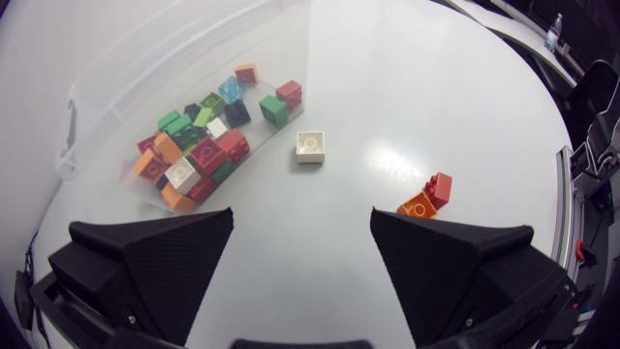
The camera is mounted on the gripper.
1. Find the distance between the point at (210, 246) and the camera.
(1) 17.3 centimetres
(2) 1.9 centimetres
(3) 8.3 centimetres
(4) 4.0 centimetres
3
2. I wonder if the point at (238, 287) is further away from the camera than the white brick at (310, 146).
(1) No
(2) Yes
1
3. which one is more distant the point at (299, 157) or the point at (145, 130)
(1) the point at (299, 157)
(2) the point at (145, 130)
1
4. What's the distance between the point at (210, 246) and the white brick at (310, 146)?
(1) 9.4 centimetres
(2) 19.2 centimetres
2
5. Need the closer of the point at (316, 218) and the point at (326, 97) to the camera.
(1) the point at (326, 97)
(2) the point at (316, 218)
2
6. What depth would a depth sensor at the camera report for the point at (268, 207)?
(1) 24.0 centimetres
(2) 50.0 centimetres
1
